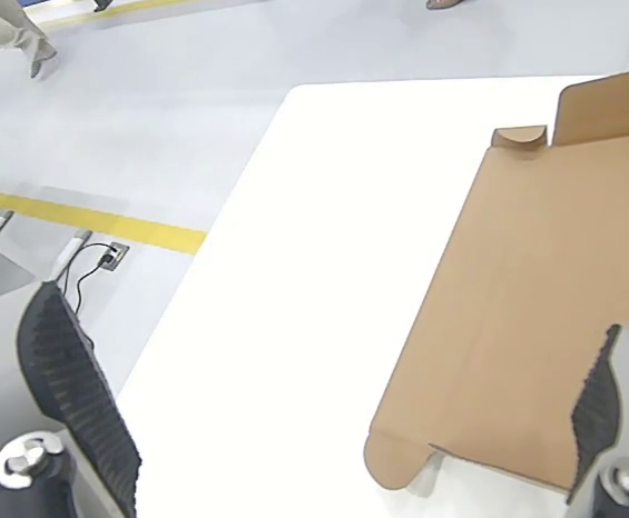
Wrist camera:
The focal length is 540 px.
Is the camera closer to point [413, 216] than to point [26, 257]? yes
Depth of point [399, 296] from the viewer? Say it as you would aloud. fifty centimetres
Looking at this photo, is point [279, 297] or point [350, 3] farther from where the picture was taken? point [350, 3]
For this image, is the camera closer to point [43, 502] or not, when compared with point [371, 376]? yes
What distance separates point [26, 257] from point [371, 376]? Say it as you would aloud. two hundred thirty centimetres
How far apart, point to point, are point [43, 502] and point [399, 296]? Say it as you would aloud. forty-four centimetres
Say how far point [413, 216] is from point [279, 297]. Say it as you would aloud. sixteen centimetres
